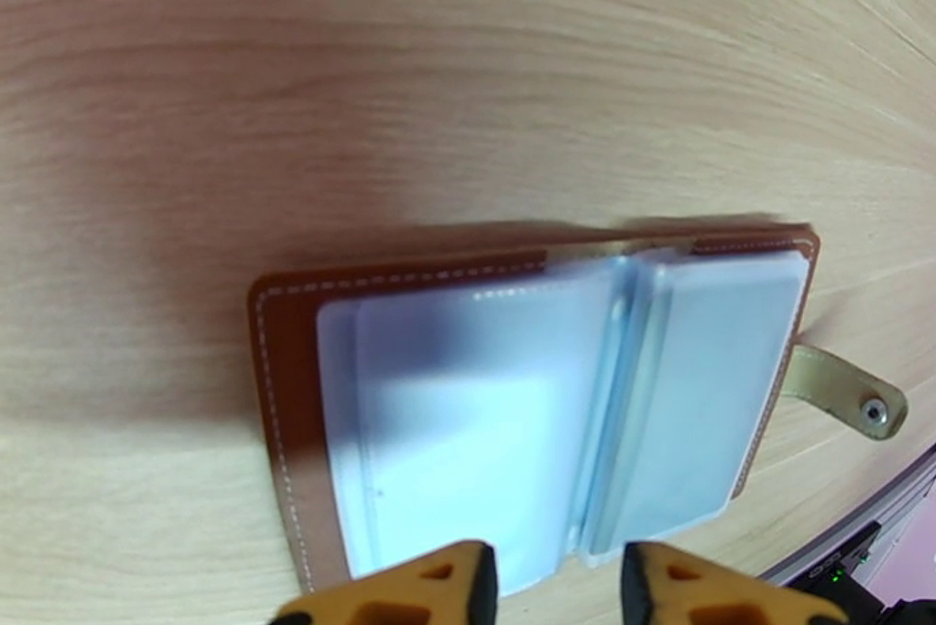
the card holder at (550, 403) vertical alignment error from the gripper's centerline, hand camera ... Up: 0.6 cm
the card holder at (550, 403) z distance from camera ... 12.0 cm
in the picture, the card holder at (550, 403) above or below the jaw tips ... Above
